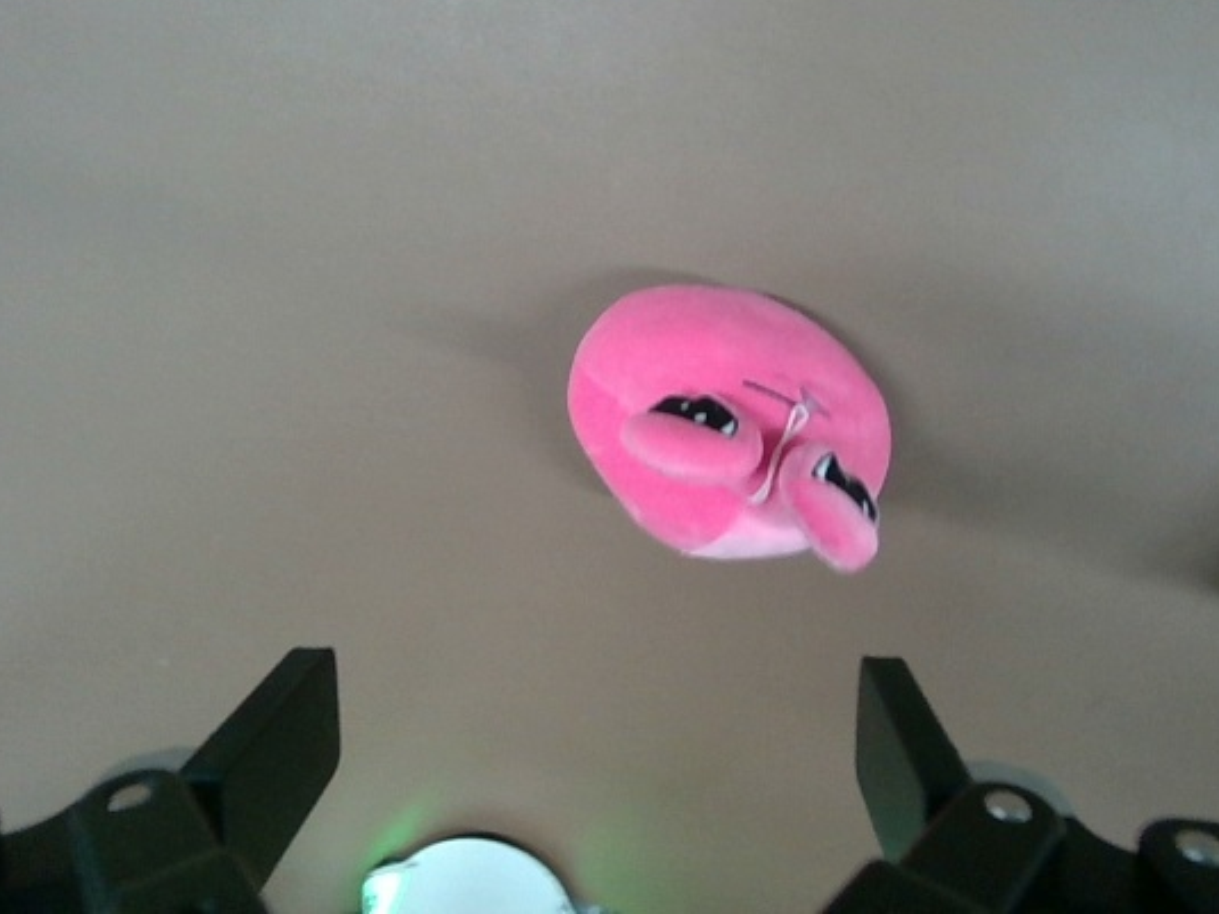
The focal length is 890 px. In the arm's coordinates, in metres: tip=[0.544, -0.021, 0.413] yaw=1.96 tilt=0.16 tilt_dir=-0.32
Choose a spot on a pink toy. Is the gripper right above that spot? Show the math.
Pink toy: pixel (730, 422)
Spot straight below the gripper: (686, 404)
Gap right in the image ≈ 0.020 m
Gap up in the image ≈ -0.007 m
Image right, in the arm's axes = (cos(yaw), sin(yaw)) = (cos(1.96), sin(1.96)) = (-0.379, 0.925)
Image up, in the arm's axes = (-sin(yaw), cos(yaw)) = (-0.925, -0.379)
Move = gap right × image right + gap up × image up = 0.020 × (-0.379, 0.925) + (-0.007) × (-0.925, -0.379) = (-0.001, 0.021) m
Goal = tip + move = (0.544, -0.021) + (-0.001, 0.021) = (0.543, 0.000) m
Length of the move = √((-0.001)² + 0.021²) = 0.021 m
Lined up (within 0.02 m)? 0.021 ≥ 0.02, so no
